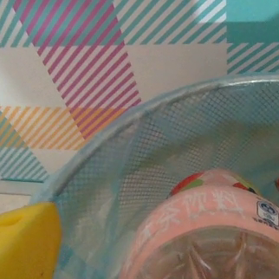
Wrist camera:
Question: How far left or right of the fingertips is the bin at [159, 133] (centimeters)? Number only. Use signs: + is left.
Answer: 1.1

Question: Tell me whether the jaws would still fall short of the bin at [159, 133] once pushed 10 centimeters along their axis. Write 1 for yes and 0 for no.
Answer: 1

